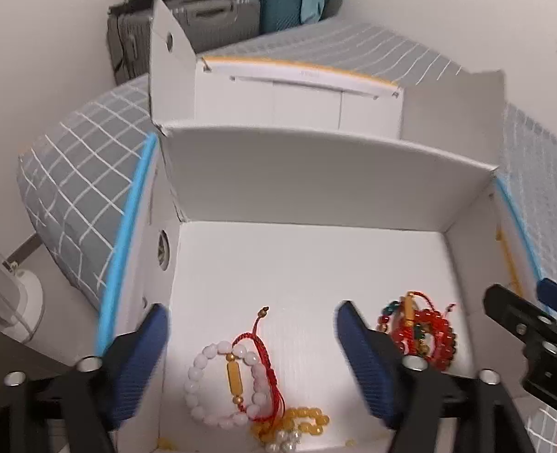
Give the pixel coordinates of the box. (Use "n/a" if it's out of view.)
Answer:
<327, 175>
